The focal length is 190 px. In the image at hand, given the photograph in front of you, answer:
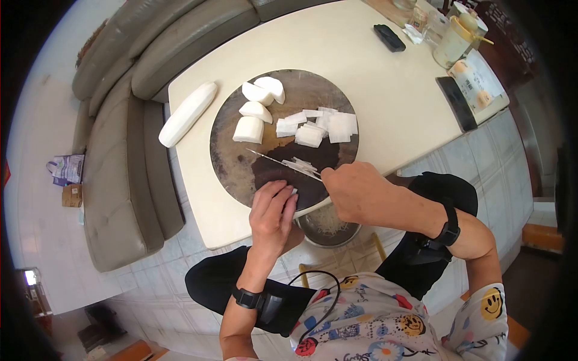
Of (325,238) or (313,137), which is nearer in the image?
(313,137)

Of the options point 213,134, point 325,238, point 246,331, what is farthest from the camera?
point 325,238

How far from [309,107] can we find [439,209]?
28.8 cm

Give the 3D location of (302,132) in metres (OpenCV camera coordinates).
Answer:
(0.027, -0.105, 0.322)

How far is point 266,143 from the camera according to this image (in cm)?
35.2

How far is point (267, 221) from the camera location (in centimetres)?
27.3

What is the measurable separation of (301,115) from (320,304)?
400mm

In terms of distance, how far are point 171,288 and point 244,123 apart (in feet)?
4.420

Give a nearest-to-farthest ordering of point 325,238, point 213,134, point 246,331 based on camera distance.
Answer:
point 246,331, point 213,134, point 325,238

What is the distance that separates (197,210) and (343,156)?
36.6 centimetres

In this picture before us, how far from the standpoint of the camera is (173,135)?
39.8 centimetres

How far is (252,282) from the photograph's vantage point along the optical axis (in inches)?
11.92

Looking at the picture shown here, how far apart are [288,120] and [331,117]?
0.267ft

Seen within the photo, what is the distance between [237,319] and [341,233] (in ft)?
2.062

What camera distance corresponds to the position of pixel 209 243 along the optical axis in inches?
16.51

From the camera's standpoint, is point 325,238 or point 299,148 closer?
point 299,148

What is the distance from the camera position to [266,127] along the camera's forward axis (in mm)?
354

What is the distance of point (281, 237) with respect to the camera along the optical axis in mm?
299

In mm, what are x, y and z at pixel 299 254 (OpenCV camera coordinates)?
(56, 308, 852)

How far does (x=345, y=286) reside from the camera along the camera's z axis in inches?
14.09

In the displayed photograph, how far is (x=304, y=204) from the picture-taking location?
33.4 centimetres

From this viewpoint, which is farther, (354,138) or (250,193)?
(250,193)

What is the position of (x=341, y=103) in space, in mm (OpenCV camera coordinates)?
(105, -170, 321)
